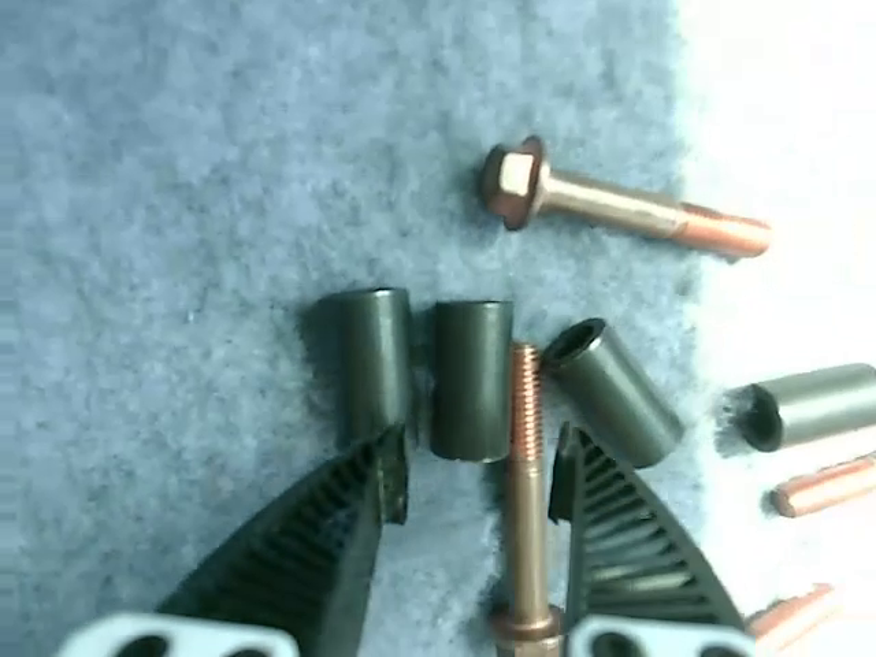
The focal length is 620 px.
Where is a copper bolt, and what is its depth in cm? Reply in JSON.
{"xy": [524, 466], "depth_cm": 14.1}
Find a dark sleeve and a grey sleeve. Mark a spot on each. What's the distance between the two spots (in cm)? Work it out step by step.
Dark sleeve: pixel (468, 379), depth ≈ 12.8 cm
Grey sleeve: pixel (806, 404), depth ≈ 14.9 cm
Offset across the image ≈ 8.2 cm
Depth offset = 14.9 − 12.8 = 2.1 cm
Distance = √(offset across the image² + depth offset²) = √(8.2² + 2.1²) = 8.5 cm
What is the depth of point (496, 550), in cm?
14.8
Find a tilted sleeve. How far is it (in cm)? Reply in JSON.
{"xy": [612, 390], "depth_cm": 13.7}
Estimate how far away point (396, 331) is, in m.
0.12
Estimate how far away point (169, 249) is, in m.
0.12
